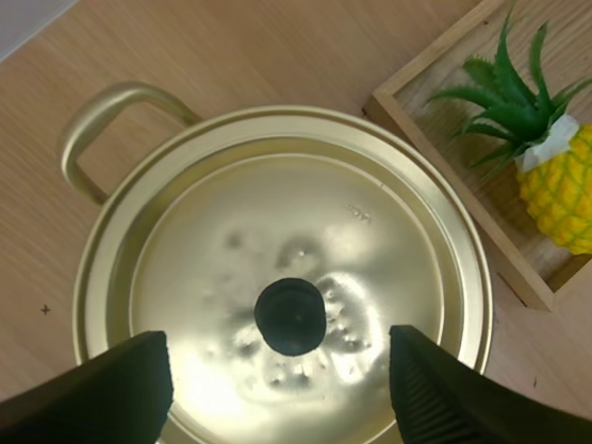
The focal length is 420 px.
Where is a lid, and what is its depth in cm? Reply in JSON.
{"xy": [194, 267], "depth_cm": 17.2}
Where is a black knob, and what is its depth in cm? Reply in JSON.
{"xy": [290, 315], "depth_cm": 14.5}
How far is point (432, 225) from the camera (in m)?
0.181
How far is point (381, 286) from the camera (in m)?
0.177
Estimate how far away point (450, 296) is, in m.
0.183
